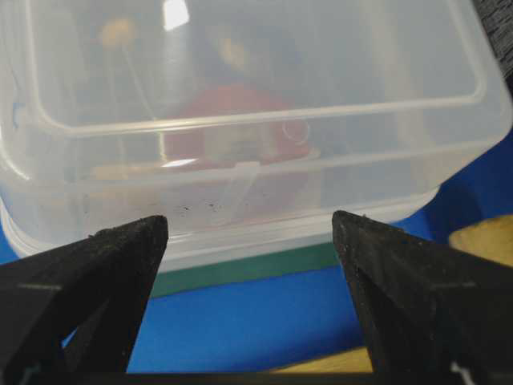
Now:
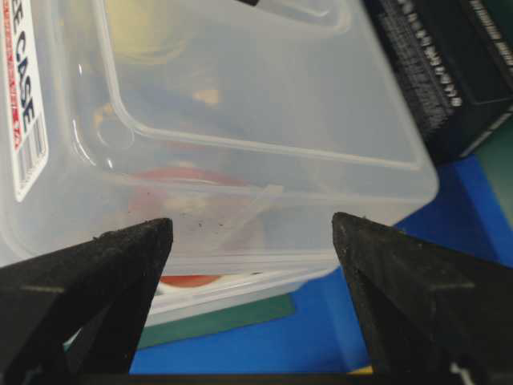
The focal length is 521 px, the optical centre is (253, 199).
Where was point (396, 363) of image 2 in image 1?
on the gripper
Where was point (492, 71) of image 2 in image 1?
out of view
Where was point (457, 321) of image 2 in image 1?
on the gripper
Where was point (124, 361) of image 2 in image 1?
on the gripper
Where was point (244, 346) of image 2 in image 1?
[285, 291]
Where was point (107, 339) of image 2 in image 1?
on the gripper
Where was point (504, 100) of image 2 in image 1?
out of view
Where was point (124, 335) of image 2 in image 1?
on the gripper
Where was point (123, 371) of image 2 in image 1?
on the gripper
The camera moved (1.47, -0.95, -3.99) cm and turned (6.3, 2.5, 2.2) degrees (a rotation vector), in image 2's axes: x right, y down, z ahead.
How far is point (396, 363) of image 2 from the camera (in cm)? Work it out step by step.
In image 1: it moves with the camera, so can't triangulate
Estimated depth ≈ 11.5 cm
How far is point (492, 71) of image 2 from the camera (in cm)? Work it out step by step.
In image 1: out of view, so can't triangulate
Estimated depth ≈ 33.5 cm
